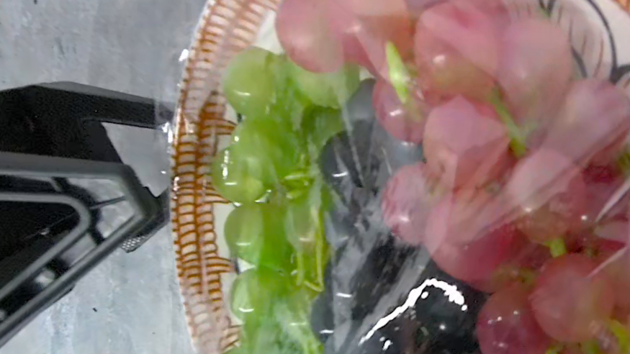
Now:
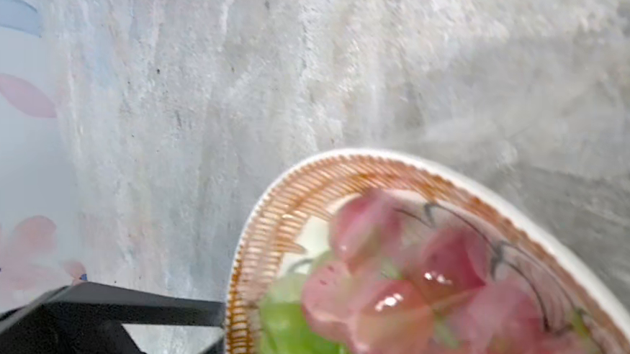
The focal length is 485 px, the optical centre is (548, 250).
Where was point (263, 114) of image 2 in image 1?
[155, 15]
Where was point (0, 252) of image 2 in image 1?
out of view
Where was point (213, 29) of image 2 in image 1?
out of view
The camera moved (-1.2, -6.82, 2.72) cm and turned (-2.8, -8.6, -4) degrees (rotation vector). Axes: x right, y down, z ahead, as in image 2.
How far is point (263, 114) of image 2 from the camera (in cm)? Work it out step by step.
Same point in image 1: (155, 15)
Lens distortion: small, but non-square pixels can throw off triangulation
Depth by eye ~ 21.6 cm
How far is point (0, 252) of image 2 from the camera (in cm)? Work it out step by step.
Same point in image 1: out of view, so can't triangulate
Depth by eye ~ 47.0 cm
